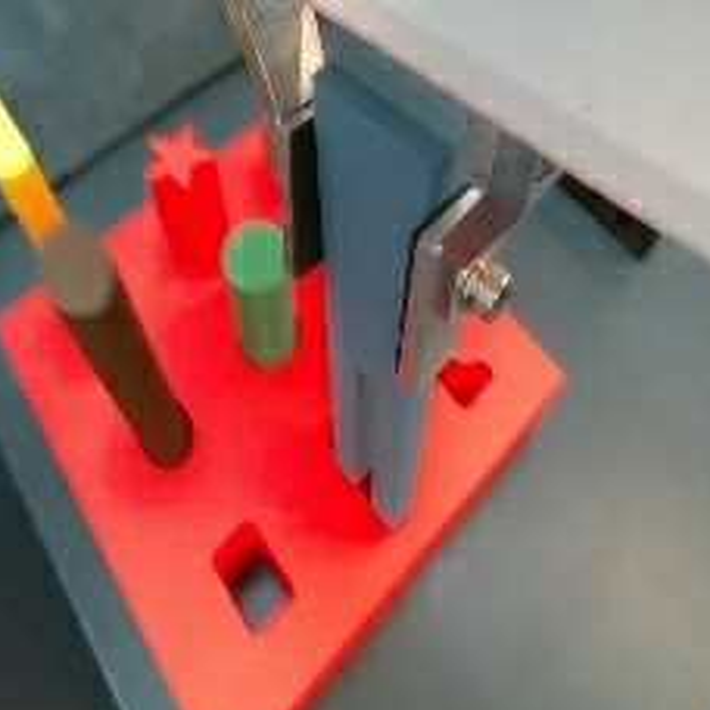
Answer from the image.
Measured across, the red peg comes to 3.4 cm.
